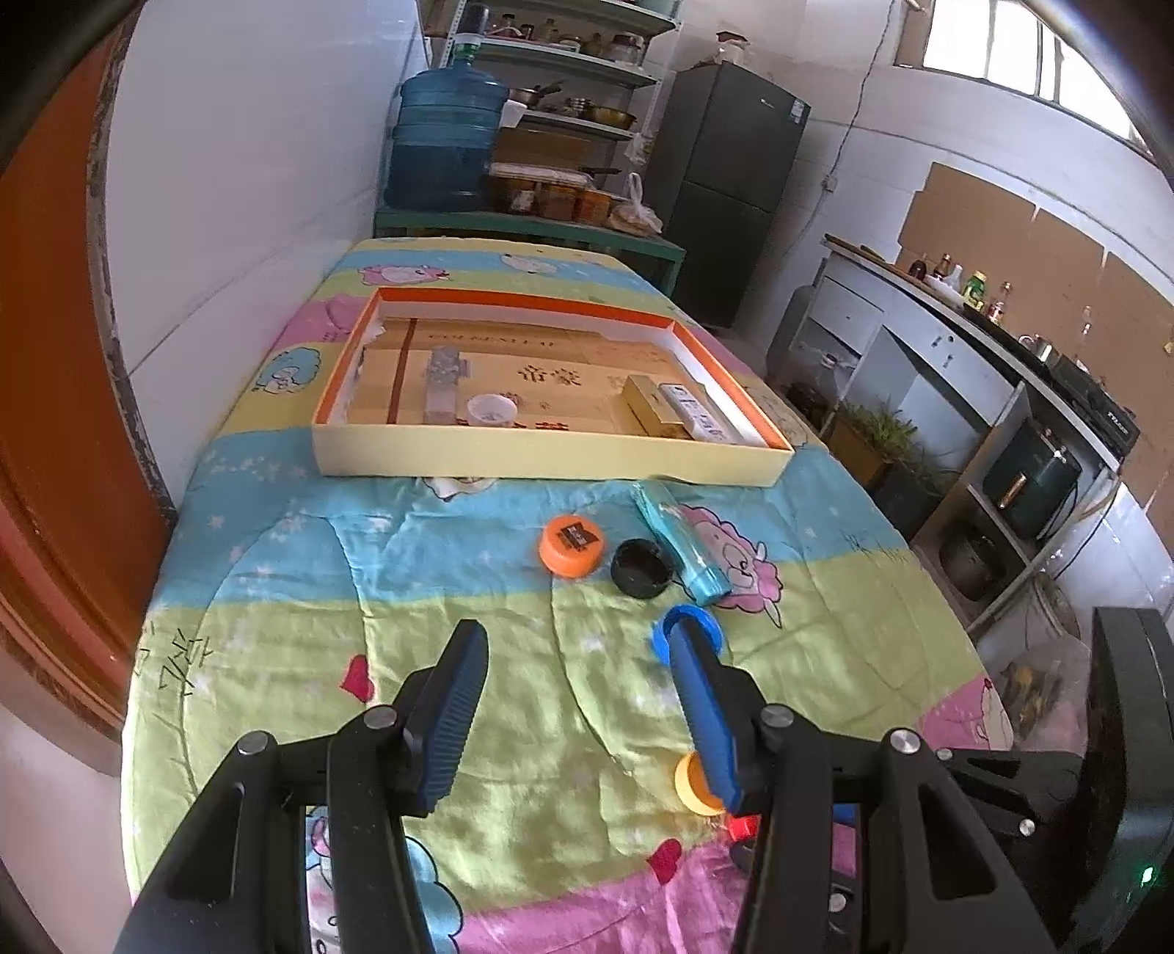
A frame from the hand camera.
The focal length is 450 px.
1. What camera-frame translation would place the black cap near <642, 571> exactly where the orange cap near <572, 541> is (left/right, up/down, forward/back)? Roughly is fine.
33 millimetres left / 14 millimetres up / 3 millimetres back
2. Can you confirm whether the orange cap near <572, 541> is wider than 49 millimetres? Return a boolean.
false
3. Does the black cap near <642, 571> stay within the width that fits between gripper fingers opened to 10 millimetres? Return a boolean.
false
